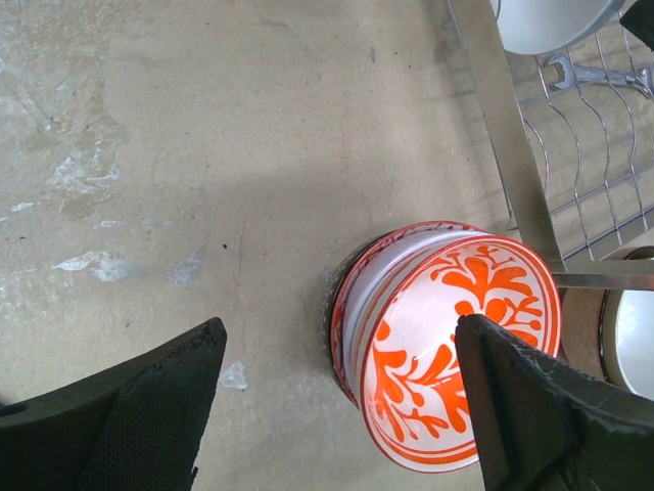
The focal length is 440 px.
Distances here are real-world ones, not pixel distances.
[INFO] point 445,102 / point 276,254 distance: 175mm.
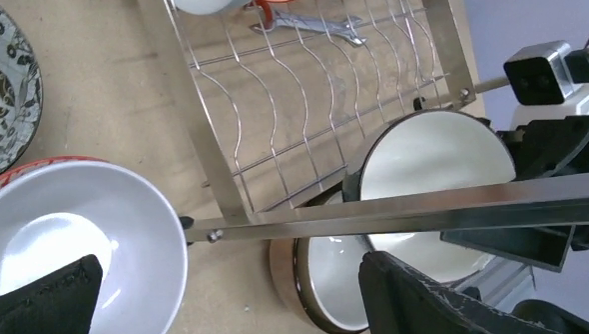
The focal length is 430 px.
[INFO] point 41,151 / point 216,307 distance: 178mm.
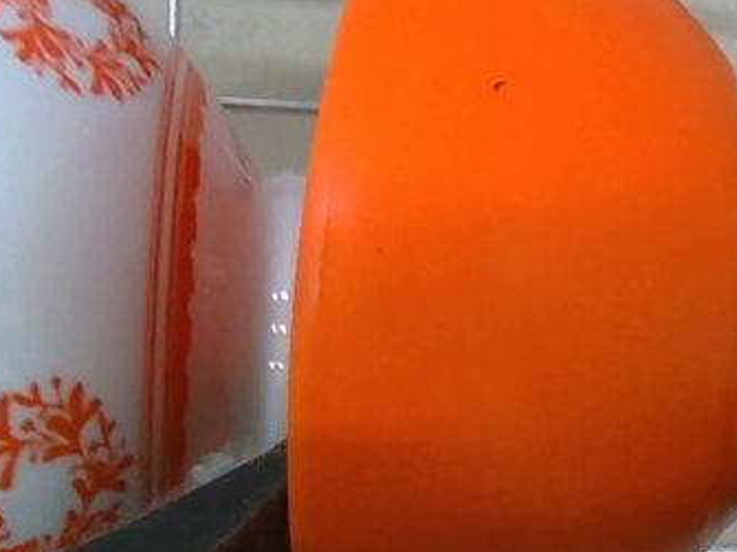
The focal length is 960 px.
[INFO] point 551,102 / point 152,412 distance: 60mm.
